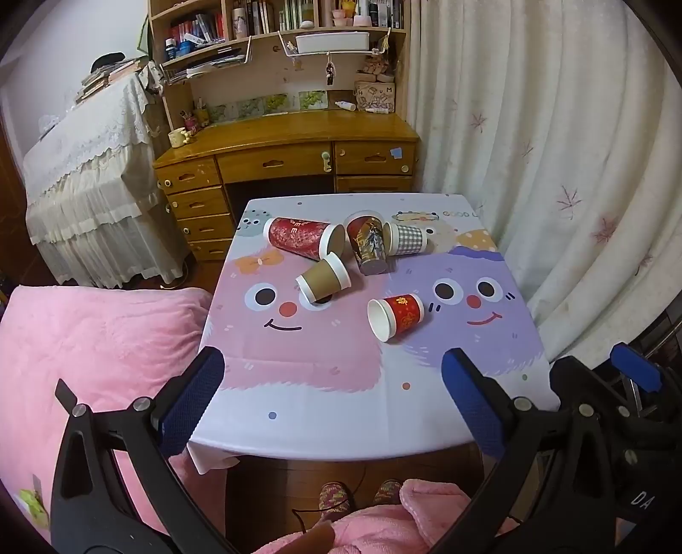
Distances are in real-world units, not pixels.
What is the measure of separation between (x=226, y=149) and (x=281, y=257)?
0.918 meters

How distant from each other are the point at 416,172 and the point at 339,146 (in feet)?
1.453

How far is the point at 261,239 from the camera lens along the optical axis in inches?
24.82

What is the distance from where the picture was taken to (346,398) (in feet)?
1.226

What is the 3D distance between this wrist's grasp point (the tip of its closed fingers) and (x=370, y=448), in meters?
0.287

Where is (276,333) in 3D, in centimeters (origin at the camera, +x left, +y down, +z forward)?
(11.2, 9.9, 45.1)

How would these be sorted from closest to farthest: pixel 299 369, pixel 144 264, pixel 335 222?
pixel 299 369
pixel 335 222
pixel 144 264

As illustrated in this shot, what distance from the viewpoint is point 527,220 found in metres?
0.509

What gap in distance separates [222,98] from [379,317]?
1881mm

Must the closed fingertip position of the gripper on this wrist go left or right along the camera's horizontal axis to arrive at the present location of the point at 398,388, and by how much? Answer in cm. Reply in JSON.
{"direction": "right", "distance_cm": 9.3}

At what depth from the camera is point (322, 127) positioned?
4.038ft

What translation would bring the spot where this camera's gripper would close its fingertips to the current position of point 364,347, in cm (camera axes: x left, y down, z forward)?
(-4.2, 8.3, 30.1)

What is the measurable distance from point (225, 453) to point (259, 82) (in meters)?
1.968

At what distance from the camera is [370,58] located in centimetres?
131.2

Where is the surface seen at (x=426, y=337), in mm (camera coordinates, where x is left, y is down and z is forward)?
(-154, 104, 439)

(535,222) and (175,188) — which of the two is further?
(175,188)

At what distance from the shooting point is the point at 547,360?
37.9 cm

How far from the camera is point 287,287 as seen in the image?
0.522 m

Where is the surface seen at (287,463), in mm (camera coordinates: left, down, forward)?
(207, 739, 841)

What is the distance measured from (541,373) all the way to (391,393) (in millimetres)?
301

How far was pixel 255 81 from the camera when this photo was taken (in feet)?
4.469

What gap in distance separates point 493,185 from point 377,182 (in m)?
0.787

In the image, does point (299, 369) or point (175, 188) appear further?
point (175, 188)

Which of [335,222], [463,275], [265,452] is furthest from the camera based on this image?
[335,222]

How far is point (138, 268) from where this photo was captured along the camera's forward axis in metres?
1.412

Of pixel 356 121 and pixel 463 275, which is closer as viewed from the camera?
pixel 463 275

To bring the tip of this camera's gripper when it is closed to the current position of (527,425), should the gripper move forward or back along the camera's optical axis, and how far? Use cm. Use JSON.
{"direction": "back", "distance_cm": 7.4}
